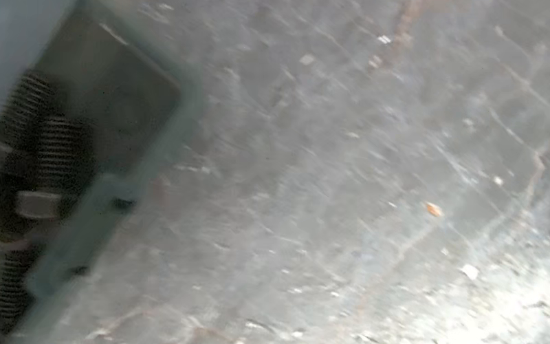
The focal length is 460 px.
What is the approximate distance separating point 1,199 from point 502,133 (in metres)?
0.18

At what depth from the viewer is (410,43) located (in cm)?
16.8

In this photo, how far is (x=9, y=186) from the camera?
0.499 feet

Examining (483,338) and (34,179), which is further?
(483,338)

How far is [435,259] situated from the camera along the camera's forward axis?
175 millimetres

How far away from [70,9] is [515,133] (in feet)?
0.54

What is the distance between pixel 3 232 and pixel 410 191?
14.4cm

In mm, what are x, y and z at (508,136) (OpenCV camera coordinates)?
(81, -12, 171)

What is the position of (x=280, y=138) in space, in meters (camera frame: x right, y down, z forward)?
(0.002, -0.012, 0.171)

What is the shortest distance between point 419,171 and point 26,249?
0.493 ft

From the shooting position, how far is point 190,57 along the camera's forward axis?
0.553 ft

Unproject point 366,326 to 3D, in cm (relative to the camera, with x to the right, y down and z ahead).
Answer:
(3.3, 5.3, 17.7)

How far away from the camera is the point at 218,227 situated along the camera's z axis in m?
0.17

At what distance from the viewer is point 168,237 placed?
0.573ft

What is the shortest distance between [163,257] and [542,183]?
139 millimetres

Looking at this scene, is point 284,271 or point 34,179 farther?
point 284,271

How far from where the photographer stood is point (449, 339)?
17.7 centimetres

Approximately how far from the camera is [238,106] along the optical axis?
17.0 centimetres

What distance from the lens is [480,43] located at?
168 millimetres

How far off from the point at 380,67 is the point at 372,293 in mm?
77
